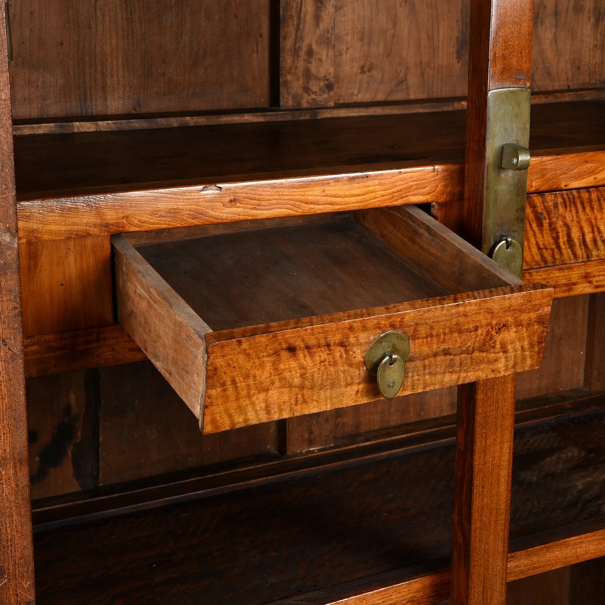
Query: How far is the metal bracket near 508,177 away from the open wooden drawer near 318,312?
Options: 0.25 m | 0.18 m
Result: 0.25 m
Query: Please tell me how long the metal bracket is.
Options: 0.18 m | 0.09 m | 0.02 m | 0.04 m
Result: 0.18 m
Query: Test: the metal bracket width greater than 0.03 m?
Options: No | Yes
Result: Yes
